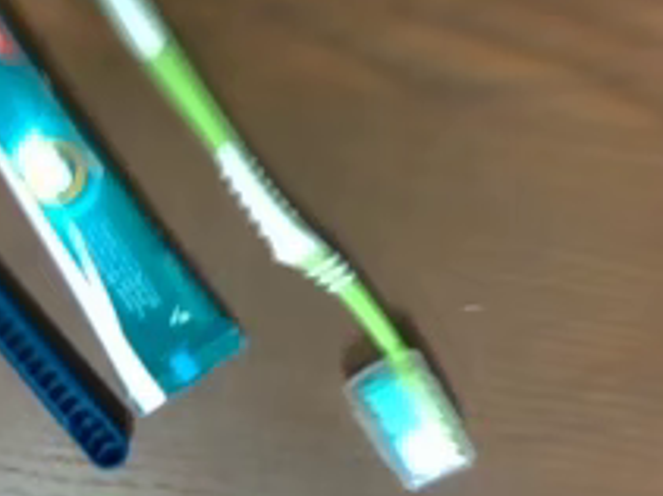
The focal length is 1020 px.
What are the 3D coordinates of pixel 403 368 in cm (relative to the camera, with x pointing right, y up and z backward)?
(2.1, -3.4, -29.6)

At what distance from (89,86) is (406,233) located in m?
0.103

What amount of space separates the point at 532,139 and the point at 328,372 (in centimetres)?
9.4

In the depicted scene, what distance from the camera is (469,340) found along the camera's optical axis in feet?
1.023

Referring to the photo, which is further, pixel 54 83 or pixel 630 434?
pixel 630 434

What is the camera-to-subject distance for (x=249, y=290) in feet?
0.988

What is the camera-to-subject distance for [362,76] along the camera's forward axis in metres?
0.305

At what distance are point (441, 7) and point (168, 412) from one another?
145 millimetres

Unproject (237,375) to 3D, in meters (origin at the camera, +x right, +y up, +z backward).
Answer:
(-0.027, -0.037, -0.301)

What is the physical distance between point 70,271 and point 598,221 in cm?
15.9

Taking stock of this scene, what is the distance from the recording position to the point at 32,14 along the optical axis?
11.39 inches

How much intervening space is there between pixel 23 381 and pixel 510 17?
0.180 meters

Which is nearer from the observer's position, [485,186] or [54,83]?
[54,83]

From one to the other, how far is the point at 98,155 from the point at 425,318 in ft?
0.353

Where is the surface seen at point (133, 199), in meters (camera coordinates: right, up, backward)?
(-0.057, 0.014, -0.295)

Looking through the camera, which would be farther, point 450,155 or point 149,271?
point 450,155

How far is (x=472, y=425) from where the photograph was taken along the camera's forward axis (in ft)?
1.025

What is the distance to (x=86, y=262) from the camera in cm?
28.1

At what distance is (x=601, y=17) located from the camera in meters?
0.316

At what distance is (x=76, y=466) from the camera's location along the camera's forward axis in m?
0.295

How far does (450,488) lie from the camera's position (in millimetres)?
312
